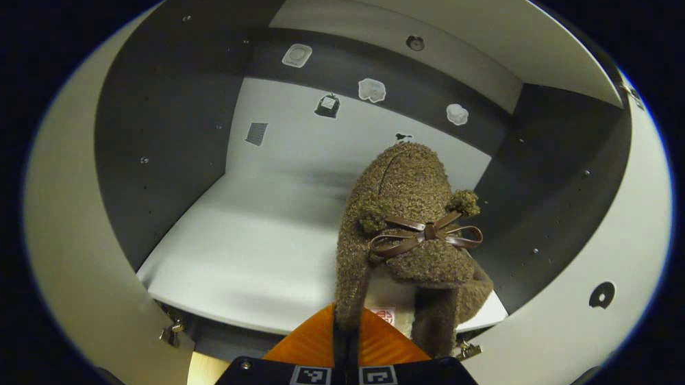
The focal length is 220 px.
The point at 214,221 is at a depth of 247 mm.
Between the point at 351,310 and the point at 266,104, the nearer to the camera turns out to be the point at 351,310.
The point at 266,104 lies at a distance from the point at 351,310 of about 338 mm.
